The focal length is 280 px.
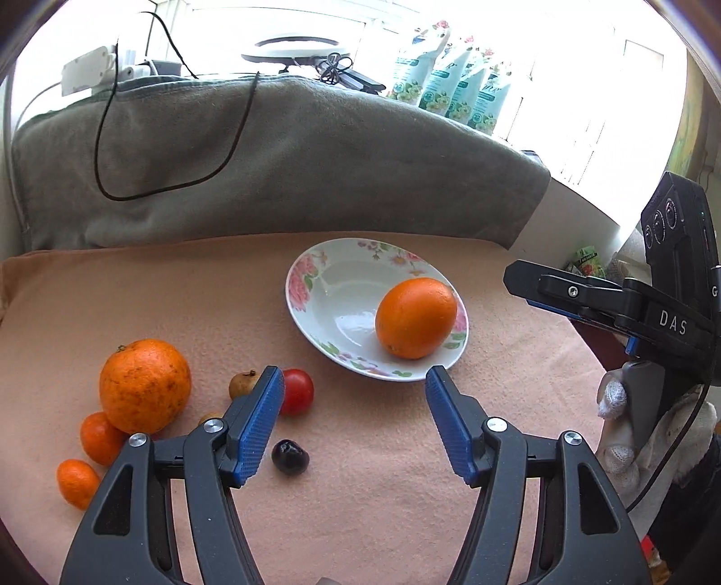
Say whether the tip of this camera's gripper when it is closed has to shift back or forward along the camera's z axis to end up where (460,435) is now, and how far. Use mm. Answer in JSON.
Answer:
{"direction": "back", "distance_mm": 57}

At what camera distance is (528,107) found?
38.98 inches

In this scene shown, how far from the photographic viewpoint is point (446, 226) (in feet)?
1.334

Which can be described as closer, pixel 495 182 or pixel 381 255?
pixel 381 255

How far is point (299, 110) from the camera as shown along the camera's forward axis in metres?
0.222

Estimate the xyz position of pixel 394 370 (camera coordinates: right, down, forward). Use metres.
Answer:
(0.030, 0.055, 0.209)

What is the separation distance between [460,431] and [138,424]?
0.537 feet

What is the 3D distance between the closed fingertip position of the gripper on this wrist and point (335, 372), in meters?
0.096

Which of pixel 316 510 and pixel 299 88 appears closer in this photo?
pixel 316 510

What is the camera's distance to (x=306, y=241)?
0.320m

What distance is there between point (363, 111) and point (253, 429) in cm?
29.2

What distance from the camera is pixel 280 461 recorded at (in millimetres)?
146

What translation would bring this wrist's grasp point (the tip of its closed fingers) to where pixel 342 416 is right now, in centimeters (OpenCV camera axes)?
(-0.9, 5.4, 6.4)

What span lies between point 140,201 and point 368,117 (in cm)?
26.3

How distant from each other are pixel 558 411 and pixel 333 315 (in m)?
0.274

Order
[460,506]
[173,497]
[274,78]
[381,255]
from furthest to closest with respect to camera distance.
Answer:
[381,255]
[274,78]
[460,506]
[173,497]

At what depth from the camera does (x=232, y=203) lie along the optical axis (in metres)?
0.252

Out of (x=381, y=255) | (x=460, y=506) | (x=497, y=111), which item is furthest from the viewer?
(x=497, y=111)

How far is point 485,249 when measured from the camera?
17.37 inches

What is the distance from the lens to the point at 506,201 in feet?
1.303

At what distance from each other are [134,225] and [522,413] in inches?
18.12

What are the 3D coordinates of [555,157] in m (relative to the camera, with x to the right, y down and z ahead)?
(1.305, -0.922, 1.273)

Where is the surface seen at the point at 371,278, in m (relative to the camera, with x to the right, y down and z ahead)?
(0.018, -0.022, 0.307)

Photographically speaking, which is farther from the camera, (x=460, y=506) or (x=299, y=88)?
(x=299, y=88)

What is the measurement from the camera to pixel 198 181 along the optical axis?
205 millimetres

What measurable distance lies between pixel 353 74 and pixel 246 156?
203mm

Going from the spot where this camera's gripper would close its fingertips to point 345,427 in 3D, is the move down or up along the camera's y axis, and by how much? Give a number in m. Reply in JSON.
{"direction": "down", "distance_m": 0.060}
